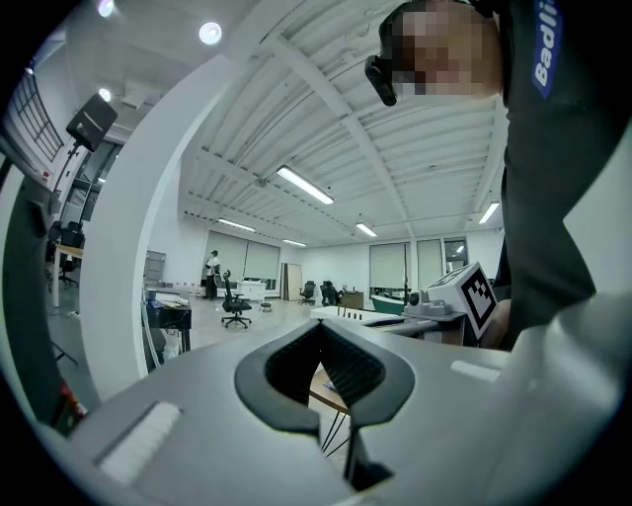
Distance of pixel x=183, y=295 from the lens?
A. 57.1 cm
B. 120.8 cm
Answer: B
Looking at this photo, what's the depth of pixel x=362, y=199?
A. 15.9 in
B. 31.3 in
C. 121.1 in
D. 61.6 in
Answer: C
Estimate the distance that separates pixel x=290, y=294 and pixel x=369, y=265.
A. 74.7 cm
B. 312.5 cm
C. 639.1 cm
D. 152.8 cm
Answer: B
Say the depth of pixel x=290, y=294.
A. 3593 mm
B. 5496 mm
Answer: B
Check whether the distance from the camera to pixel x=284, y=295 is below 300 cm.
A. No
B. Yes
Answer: A
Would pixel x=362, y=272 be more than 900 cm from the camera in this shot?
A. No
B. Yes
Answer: A
